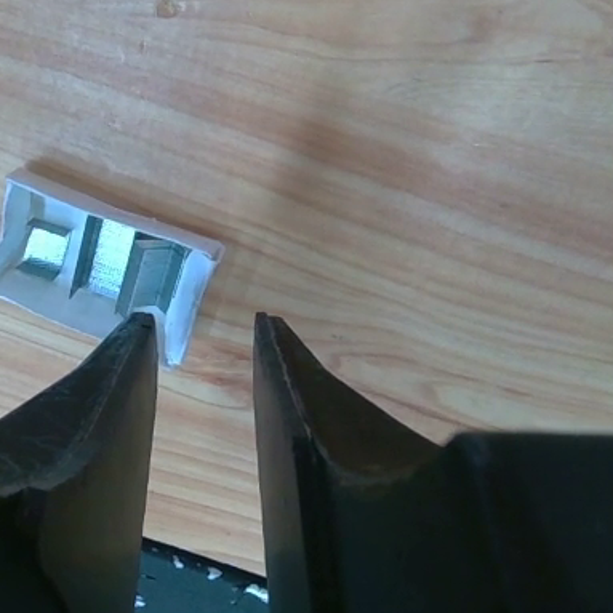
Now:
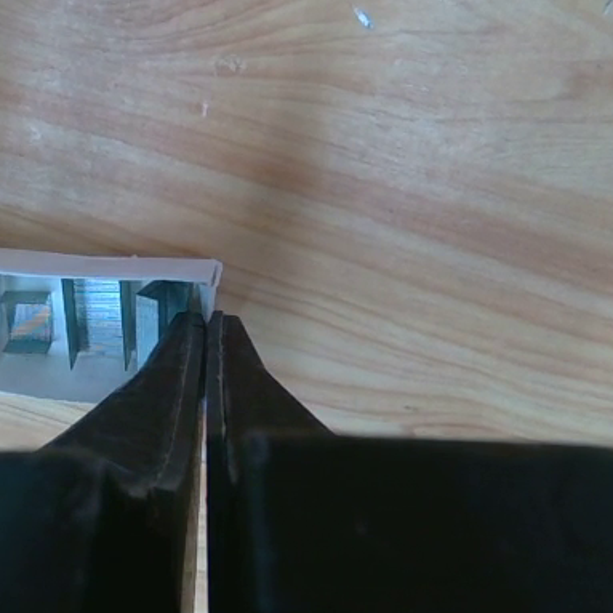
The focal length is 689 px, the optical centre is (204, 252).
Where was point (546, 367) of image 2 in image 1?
[462, 300]
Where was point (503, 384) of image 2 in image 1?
[422, 316]
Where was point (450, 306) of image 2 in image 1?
[370, 238]
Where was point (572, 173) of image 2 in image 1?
[479, 112]
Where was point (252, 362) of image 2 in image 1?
on the gripper
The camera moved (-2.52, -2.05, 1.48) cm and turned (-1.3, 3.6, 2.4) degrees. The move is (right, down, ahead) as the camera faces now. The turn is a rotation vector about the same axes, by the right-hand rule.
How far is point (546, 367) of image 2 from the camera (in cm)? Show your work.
Same point in image 1: (462, 300)
Lens distortion: small
With the camera's turn undone = (462, 300) rotated by (1.3, -3.6, -2.4) degrees = (415, 274)
Shift in x = 415 − 546 = -131 px
Pixels from centre = 415 − 204 = 211 px
Depth = (focal length × move right − pixels from centre × move ahead) ÷ shift = (689 × (-2.52) − 211 × 1.48) ÷ (-131) = (-1736.28 − 312.28) ÷ (-131) = -2048.56 ÷ (-131) = 15.6 cm
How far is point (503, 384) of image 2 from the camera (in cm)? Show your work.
Same point in image 1: (422, 316)
Lens distortion: small
With the camera's turn undone = (422, 316) rotated by (1.3, -3.6, -2.4) degrees = (377, 291)
Shift in x = 377 − 503 = -126 px
Pixels from centre = 377 − 204 = 173 px
Depth = (focal length × move right − pixels from centre × move ahead) ÷ shift = (689 × (-2.52) − 173 × 1.48) ÷ (-126) = (-1736.28 − 256.04) ÷ (-126) = -1992.32 ÷ (-126) = 15.8 cm
